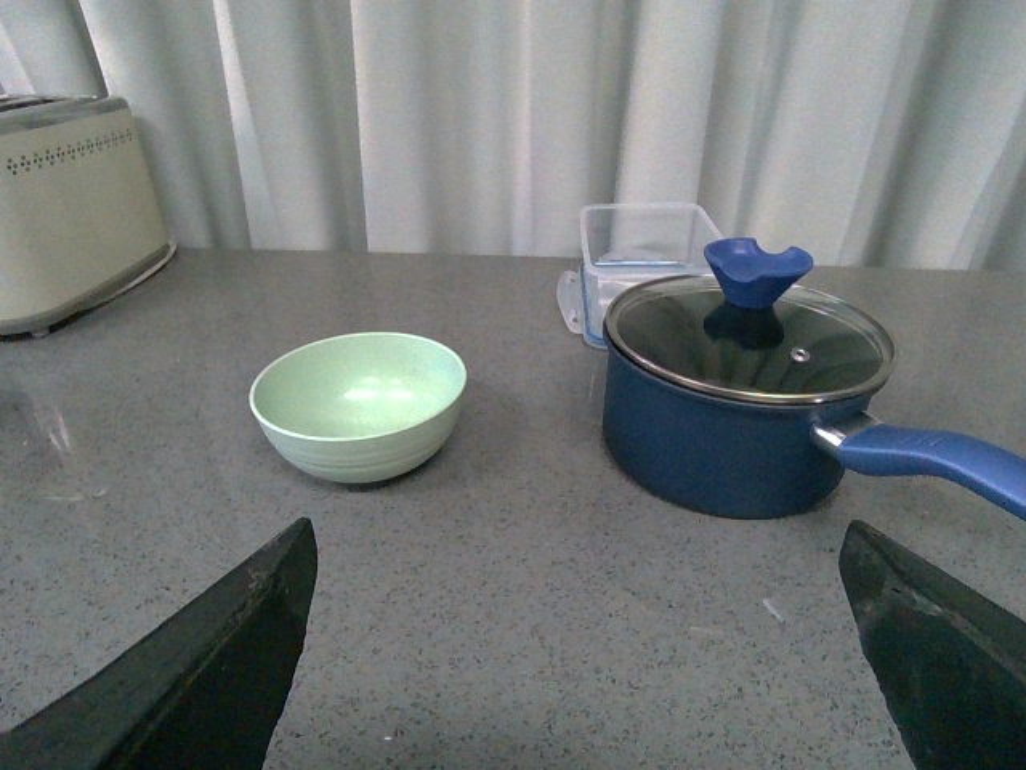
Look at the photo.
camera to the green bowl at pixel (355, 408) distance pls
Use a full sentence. From the lens, the green bowl at pixel (355, 408) is about 45.9 cm away.
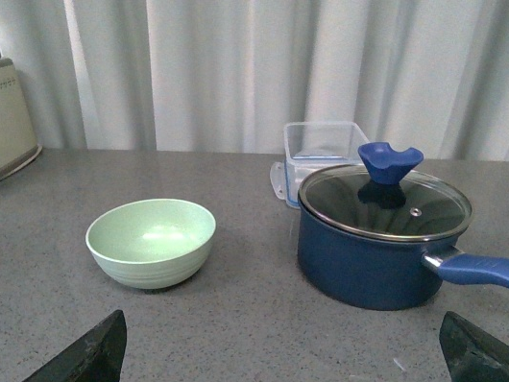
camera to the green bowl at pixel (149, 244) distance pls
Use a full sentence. From the lens, the green bowl at pixel (149, 244) is about 46.0 cm away.
